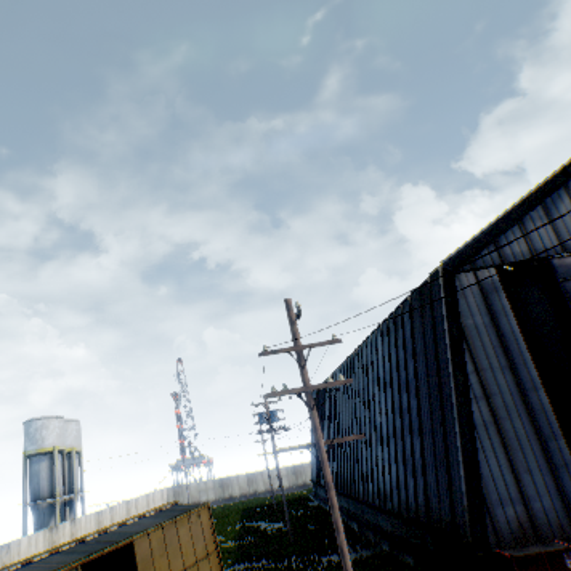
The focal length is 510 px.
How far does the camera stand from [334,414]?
48286 millimetres

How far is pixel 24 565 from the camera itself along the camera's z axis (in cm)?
1495

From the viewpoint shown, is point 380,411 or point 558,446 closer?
point 558,446

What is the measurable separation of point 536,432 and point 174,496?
68.2m

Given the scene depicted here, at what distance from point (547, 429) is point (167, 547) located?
46.7 ft

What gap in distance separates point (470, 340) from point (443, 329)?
1.03 meters

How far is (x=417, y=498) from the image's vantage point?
24.7 m

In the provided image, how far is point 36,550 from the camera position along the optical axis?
97.4ft

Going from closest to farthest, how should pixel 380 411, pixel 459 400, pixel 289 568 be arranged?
pixel 459 400 → pixel 289 568 → pixel 380 411

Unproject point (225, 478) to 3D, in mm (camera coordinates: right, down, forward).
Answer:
(-9718, 28268, 79607)

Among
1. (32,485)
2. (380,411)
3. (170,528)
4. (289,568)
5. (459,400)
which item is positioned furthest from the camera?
(32,485)

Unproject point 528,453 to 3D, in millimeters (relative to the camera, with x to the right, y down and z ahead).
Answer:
(8324, 5739, 20391)

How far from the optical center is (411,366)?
2582 centimetres

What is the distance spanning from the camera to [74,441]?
57.1m

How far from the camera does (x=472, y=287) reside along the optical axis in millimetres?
22117

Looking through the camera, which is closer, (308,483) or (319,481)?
(319,481)

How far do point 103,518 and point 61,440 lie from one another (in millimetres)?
11876

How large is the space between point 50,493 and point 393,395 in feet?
127

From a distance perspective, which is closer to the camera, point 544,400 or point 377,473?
point 544,400

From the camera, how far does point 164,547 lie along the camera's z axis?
1877 centimetres

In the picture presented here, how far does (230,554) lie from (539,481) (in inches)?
905

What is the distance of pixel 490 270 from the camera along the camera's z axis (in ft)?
73.5

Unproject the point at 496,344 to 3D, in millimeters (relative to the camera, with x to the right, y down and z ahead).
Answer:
(7859, 2075, 21498)
